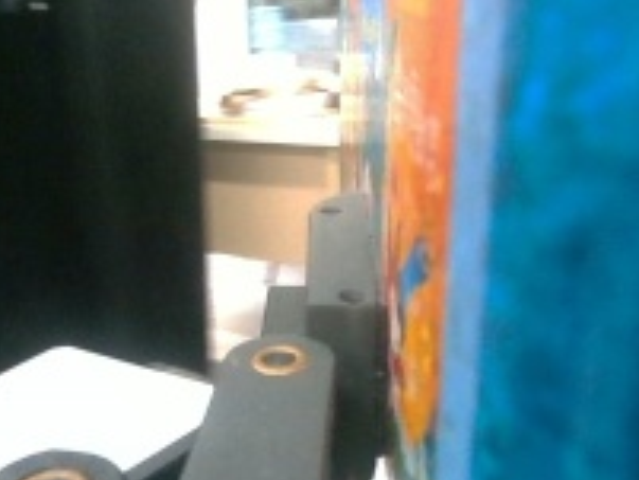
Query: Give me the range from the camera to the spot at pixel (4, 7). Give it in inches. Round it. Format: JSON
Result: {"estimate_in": 54}
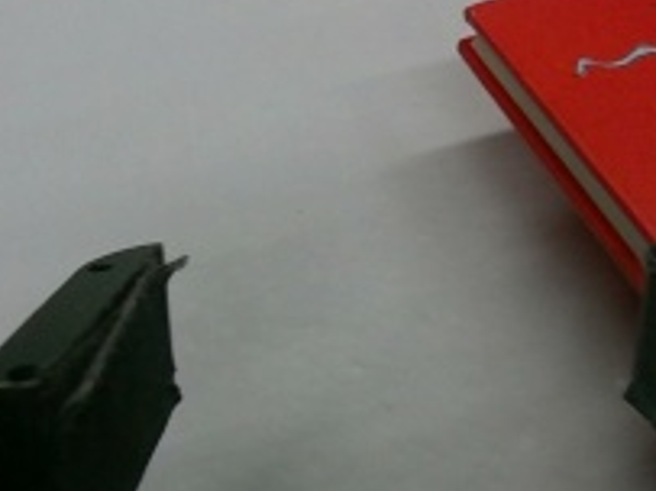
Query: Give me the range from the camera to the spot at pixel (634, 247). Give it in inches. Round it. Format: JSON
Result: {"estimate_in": 4}
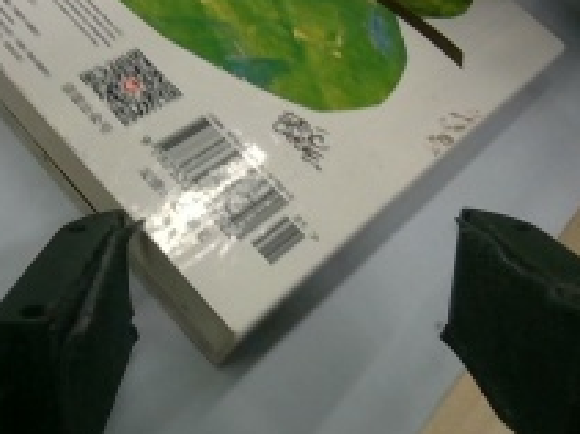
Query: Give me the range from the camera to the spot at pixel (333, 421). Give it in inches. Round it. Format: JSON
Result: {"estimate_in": 5}
